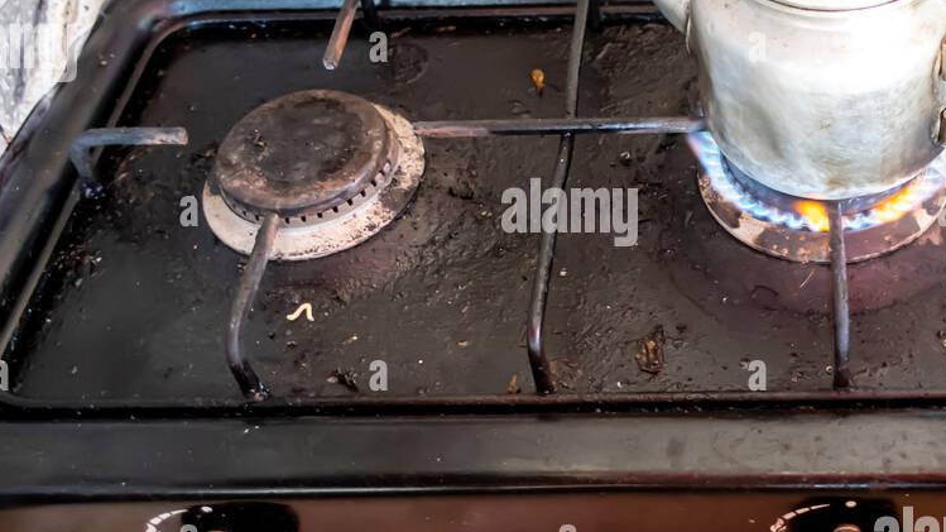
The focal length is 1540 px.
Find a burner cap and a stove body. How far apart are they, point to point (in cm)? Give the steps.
Burner cap: at (312, 175), depth ~ 75.9 cm
Stove body: at (524, 332), depth ~ 71.8 cm
Difference in the image plane ~ 13.0 cm
Depth difference = 75.9 - 71.8 = 4.1 cm
Straight-line distance = sqrt(difference in the image plane**2 + depth difference**2) = sqrt(13.0**2 + 4.1**2) = 13.6 cm
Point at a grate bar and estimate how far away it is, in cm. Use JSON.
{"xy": [558, 181], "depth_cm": 73.1}
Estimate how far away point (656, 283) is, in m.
0.730
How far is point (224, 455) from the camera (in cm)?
67.8
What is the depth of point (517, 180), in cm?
78.6
